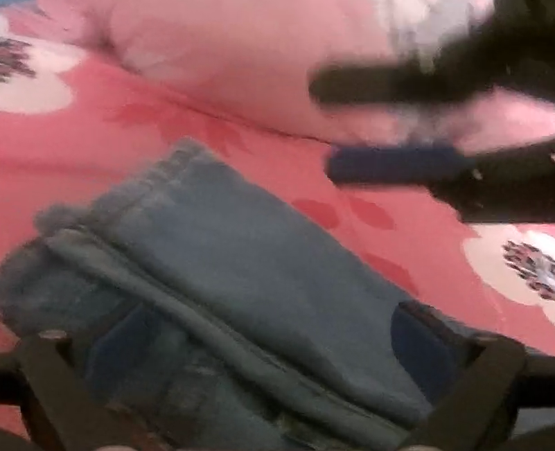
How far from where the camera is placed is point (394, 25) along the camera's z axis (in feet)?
1.575

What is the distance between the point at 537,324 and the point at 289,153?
273mm

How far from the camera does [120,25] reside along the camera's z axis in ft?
1.425

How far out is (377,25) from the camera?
474 millimetres

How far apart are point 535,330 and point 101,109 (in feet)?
1.320

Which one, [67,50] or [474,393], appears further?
[67,50]

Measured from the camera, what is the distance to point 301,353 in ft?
0.551

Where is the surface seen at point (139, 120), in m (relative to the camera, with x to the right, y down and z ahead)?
(-0.114, -0.086, 0.409)

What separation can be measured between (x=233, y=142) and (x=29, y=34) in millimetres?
235

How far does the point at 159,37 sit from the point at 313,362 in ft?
1.163

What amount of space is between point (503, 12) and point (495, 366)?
0.110m

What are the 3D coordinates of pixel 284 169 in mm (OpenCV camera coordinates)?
(6, -48, 443)

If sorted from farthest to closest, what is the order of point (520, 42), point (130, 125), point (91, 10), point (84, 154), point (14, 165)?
point (91, 10) → point (130, 125) → point (84, 154) → point (14, 165) → point (520, 42)

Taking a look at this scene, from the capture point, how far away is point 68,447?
0.210ft

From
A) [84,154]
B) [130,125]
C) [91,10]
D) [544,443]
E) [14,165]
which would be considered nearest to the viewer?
[544,443]

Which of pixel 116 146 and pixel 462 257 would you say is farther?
pixel 462 257

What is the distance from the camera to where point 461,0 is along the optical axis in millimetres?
489

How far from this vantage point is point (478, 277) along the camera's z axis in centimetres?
43.0

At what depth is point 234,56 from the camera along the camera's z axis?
43.8 centimetres

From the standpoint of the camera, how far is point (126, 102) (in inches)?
16.65

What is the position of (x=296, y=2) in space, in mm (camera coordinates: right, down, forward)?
(18, -204, 442)

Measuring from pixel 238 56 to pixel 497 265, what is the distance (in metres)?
0.314
